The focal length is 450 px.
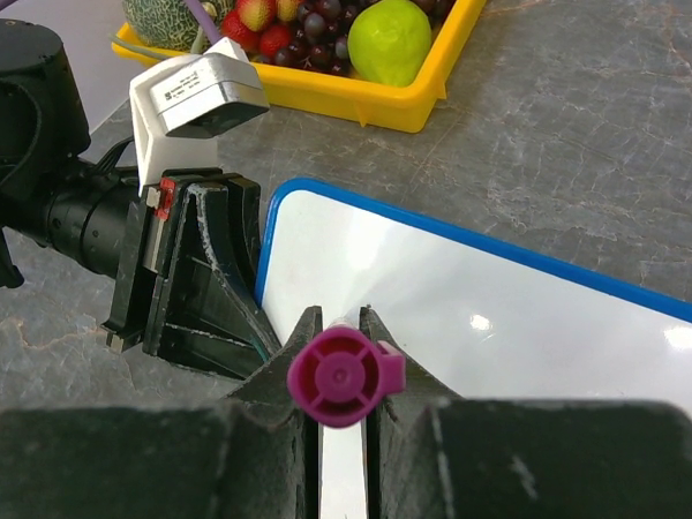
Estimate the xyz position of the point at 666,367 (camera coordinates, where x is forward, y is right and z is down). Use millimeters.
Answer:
(160, 116, 39)

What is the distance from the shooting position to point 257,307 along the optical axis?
0.250 m

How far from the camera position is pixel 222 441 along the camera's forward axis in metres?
0.036

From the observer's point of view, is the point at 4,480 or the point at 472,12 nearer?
the point at 4,480

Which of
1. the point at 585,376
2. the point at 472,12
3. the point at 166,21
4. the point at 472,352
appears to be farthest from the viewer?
the point at 166,21

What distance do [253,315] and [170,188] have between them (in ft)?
0.248

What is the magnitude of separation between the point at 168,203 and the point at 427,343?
139mm

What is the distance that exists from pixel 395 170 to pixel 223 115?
0.206m

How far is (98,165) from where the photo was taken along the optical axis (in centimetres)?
25.5

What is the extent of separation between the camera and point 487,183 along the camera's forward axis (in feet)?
1.182

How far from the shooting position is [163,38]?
17.66 inches

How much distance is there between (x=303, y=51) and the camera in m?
0.439

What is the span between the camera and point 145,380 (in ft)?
1.238

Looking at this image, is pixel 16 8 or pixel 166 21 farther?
pixel 16 8

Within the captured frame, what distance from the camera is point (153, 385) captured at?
0.373 metres

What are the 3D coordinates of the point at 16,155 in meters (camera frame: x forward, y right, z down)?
(0.221, -0.162, -0.051)

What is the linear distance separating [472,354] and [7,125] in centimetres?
23.8

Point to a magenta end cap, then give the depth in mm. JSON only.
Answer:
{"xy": [337, 378], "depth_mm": 80}
